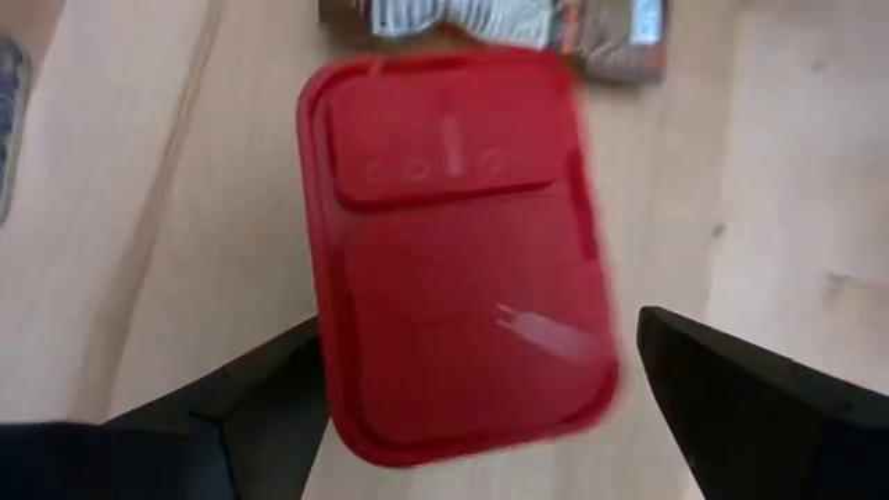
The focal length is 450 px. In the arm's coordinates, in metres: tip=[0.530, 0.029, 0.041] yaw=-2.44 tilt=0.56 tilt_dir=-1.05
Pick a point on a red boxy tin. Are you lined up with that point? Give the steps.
Red boxy tin: at (459, 250)
Going straight down, the gripper lands at: (492, 328)
Error right in the image: about -0.014 m
Error up in the image: about 0.012 m
Image right, in the arm's axes = (cos(yaw), sin(yaw)) = (cos(-2.44), sin(-2.44)) = (-0.764, -0.645)
Image up, in the arm's axes = (-sin(yaw), cos(yaw)) = (0.645, -0.764)
Move = error right * image right + error up * image up = -0.014 * (-0.764, -0.645) + 0.012 * (0.645, -0.764) = (0.018, 0.000) m
New position = tip + move = (0.530, 0.029) + (0.018, 0.000) = (0.548, 0.029) m
Distance to move = sqrt(0.018^2 + 0.000^2) = 0.018 m
Lined up (within 0.02 m)? 0.018 < 0.02, so yes
